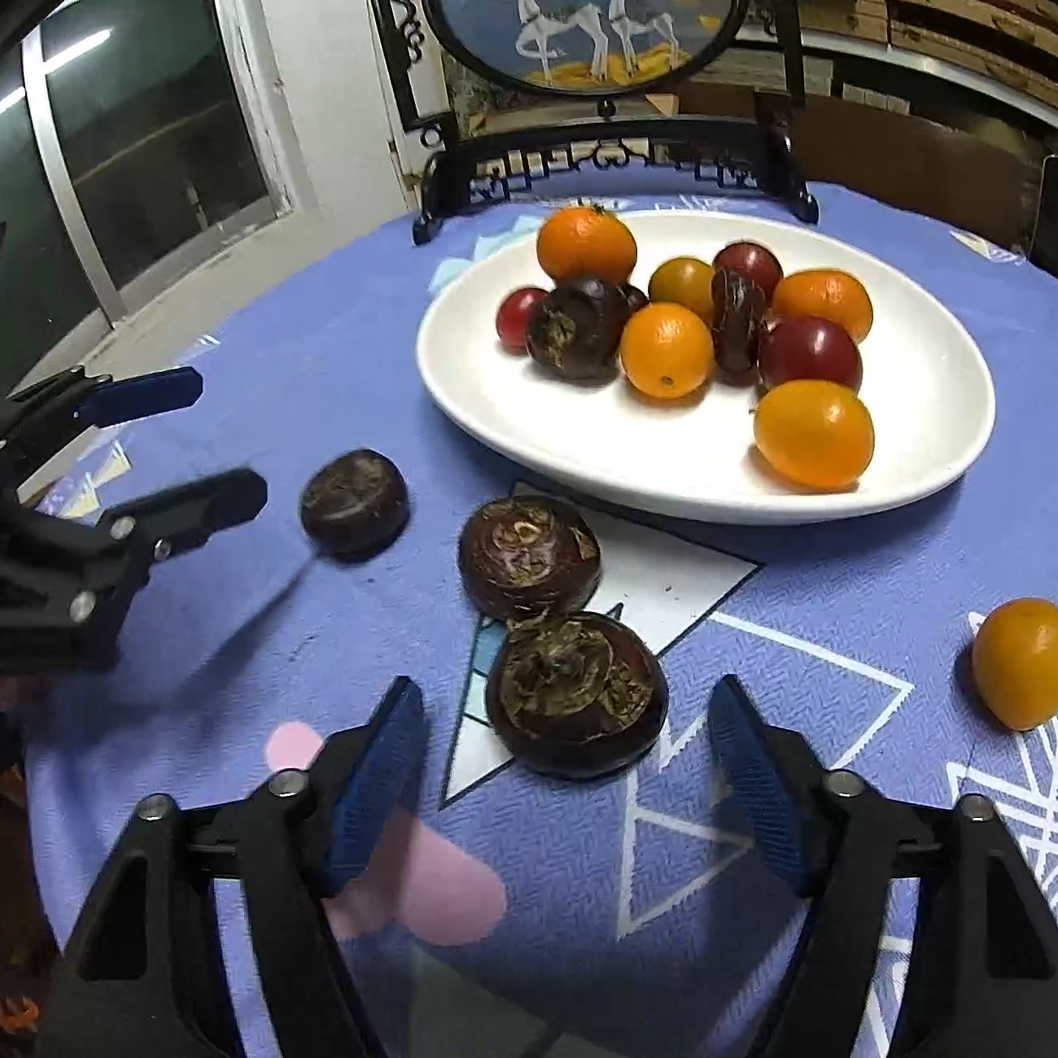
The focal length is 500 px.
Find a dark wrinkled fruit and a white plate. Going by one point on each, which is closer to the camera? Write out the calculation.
Dark wrinkled fruit: at (526, 553), depth ≈ 13.5 cm
White plate: at (929, 395), depth ≈ 16.8 cm
Comparison: 13.5 < 16.8
Closer to the camera: dark wrinkled fruit
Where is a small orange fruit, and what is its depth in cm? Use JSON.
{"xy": [581, 240], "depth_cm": 17.9}
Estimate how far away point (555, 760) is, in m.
0.105
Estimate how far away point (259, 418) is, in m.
0.241
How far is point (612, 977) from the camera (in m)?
0.084
